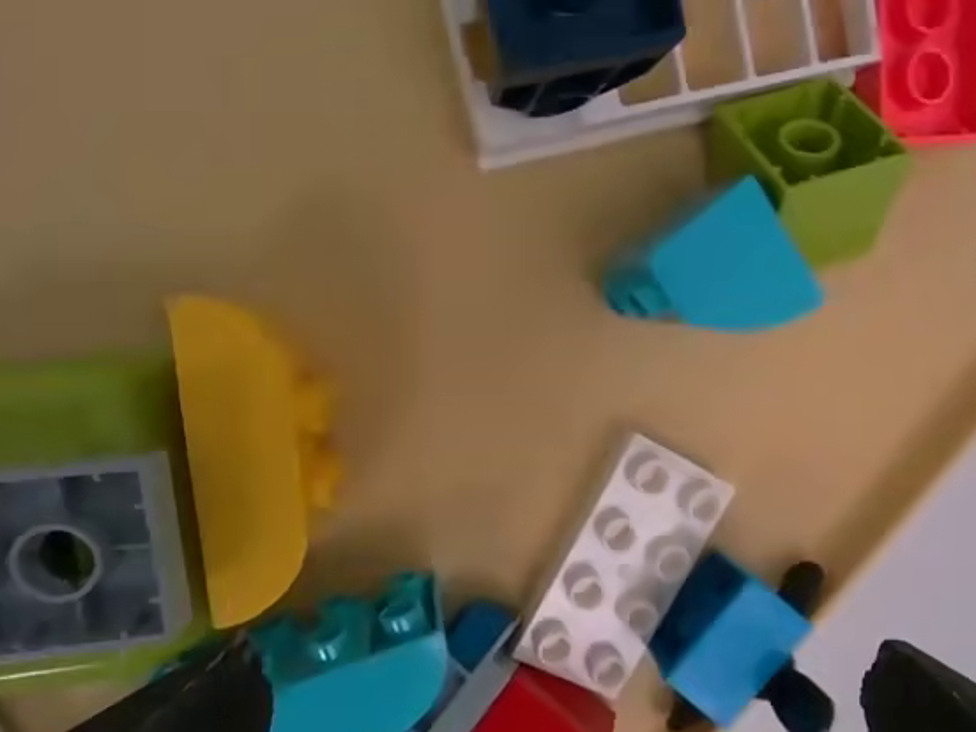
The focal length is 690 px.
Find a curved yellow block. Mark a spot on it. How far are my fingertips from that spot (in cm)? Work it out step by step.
Where the fingertips would meet: pixel (563, 679), depth ≈ 9.5 cm
Curved yellow block: pixel (246, 457), depth ≈ 12.9 cm
Ahead = object depth − fingertip depth = 12.9 − 9.5 = 3.4 cm
Right of the fingertips ≈ -5.9 cm
Down from the fingertips ≈ -2.9 cm
Straight-line distance = √(ahead² + right² + down²) = √(3.4² + (-5.9)² + (-2.9)²) = 7.4 cm
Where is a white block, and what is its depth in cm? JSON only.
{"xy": [623, 564], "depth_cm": 17.3}
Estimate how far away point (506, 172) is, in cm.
16.2
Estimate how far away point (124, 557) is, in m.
0.115
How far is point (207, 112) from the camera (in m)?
0.148
